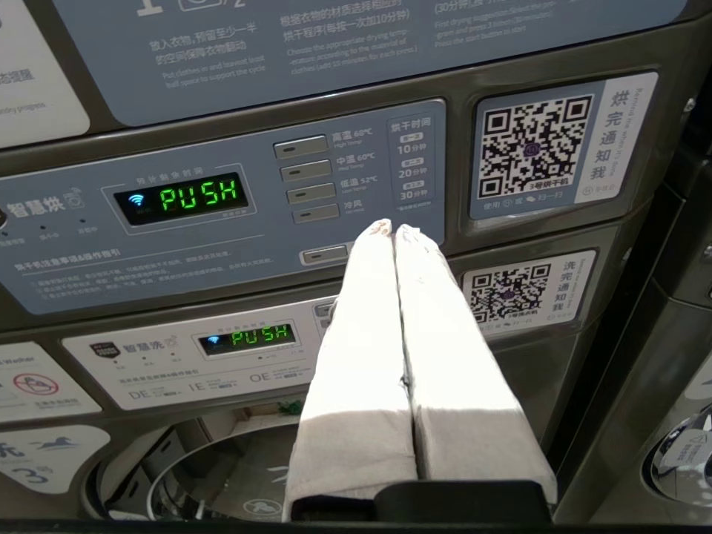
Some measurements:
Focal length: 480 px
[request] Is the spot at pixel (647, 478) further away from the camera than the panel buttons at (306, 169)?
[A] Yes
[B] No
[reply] [A] Yes
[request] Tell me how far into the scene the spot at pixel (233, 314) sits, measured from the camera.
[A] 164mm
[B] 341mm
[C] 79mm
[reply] [B] 341mm
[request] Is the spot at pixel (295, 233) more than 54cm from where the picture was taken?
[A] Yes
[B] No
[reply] [B] No
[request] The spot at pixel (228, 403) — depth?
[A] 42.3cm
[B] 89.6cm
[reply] [A] 42.3cm
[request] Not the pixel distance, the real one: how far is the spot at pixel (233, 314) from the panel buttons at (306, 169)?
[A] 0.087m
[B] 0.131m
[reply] [B] 0.131m
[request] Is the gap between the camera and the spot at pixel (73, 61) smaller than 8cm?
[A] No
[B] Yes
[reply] [A] No
